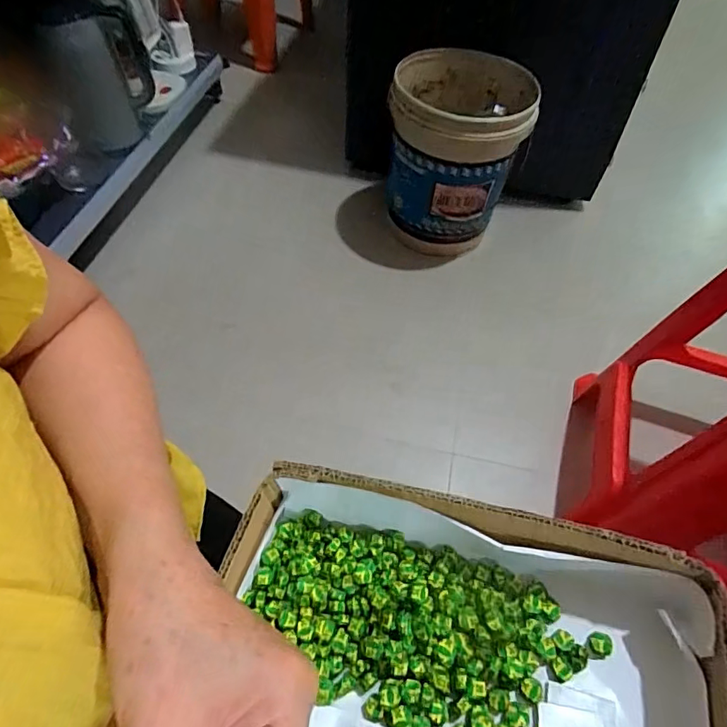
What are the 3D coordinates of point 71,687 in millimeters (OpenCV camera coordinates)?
(-111, 123, 179)

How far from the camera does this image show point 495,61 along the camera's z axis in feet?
2.795

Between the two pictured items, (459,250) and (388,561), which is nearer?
(388,561)

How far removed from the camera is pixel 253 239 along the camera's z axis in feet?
3.942

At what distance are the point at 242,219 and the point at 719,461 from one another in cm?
108.8

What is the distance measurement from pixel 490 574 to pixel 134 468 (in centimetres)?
23.1

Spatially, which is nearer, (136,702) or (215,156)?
(136,702)

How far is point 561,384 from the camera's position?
0.868 metres

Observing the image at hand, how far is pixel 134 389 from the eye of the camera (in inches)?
10.58

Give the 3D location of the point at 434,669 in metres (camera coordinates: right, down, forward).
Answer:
(0.042, 0.180, 0.278)

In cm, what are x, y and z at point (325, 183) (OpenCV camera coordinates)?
(-9.2, -44.4, 116.0)

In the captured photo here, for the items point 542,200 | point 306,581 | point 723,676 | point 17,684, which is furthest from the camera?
point 542,200

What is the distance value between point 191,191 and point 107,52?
0.338 metres

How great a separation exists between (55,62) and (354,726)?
3.854 ft

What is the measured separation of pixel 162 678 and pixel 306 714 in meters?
0.053

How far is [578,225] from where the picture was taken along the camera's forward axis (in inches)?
45.03

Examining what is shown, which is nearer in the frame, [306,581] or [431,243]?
[306,581]

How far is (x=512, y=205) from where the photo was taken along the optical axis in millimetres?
1141

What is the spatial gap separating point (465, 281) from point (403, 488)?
2.616ft

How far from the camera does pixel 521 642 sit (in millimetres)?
289

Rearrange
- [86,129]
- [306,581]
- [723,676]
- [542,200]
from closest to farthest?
[723,676] → [306,581] → [86,129] → [542,200]

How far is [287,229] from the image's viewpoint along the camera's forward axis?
1154 mm

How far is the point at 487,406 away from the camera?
34.87 inches
